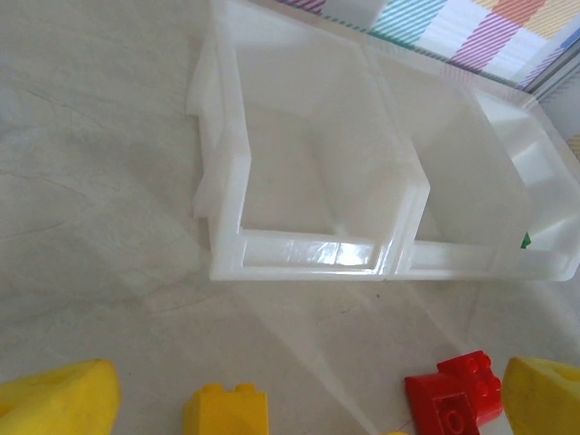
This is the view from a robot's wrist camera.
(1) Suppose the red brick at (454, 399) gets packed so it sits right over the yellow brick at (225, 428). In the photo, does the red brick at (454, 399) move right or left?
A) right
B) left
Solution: B
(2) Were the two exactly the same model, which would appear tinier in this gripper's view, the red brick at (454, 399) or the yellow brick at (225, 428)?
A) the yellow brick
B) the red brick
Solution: B
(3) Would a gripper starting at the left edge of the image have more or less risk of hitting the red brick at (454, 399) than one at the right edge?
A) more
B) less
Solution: B
